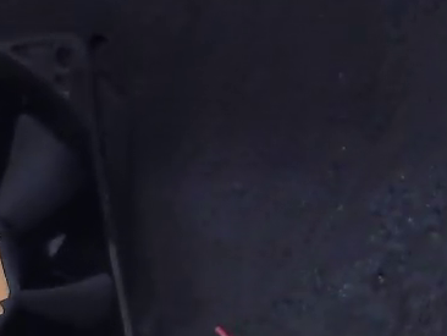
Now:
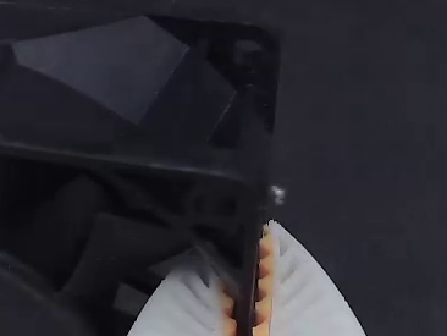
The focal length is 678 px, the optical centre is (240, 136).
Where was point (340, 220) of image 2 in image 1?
out of view
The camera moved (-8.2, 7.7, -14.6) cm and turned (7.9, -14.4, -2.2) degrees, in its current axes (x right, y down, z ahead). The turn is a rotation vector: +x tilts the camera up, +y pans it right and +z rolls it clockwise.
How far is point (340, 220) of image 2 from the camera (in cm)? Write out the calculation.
Same point in image 1: out of view, so can't triangulate
Estimated depth ≈ 32.3 cm
